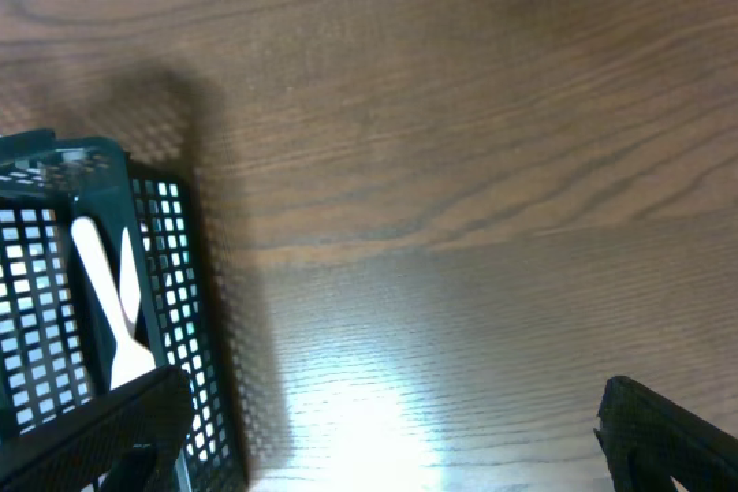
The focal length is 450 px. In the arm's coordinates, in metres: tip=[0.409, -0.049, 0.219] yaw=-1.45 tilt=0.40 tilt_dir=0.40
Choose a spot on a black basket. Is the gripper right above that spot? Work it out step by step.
Black basket: pixel (38, 179)
Going straight down, the gripper lands at: (430, 279)
Offset right in the picture ≈ -0.260 m
Offset up in the picture ≈ 0.068 m
Picture right, in the arm's axes = (cos(yaw), sin(yaw)) = (cos(-1.45), sin(-1.45)) = (0.121, -0.993)
Picture up, in the arm's axes = (-sin(yaw), cos(yaw)) = (0.993, 0.121)
Move = offset right × picture right + offset up × picture up = -0.260 × (0.121, -0.993) + 0.068 × (0.993, 0.121) = (0.036, 0.266) m
Goal = tip + move = (0.409, -0.049) + (0.036, 0.266) = (0.445, 0.217) m
Distance to move = √(0.036² + 0.266²) = 0.268 m
Lined up (within 0.02 m)? 0.268 ≥ 0.02, so no
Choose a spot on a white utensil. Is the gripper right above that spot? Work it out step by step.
White utensil: pixel (133, 357)
Going straight down, the gripper lands at: (430, 279)
Offset right in the picture ≈ -0.223 m
Offset up in the picture ≈ -0.063 m
Picture right, in the arm's axes = (cos(yaw), sin(yaw)) = (cos(-1.45), sin(-1.45)) = (0.121, -0.993)
Picture up, in the arm's axes = (-sin(yaw), cos(yaw)) = (0.993, 0.121)
Move = offset right × picture right + offset up × picture up = -0.223 × (0.121, -0.993) + (-0.063) × (0.993, 0.121) = (-0.090, 0.214) m
Goal = tip + move = (0.409, -0.049) + (-0.090, 0.214) = (0.319, 0.165) m
Distance to move = √((-0.090)² + 0.214²) = 0.232 m
Lined up (within 0.02 m)? 0.232 ≥ 0.02, so no
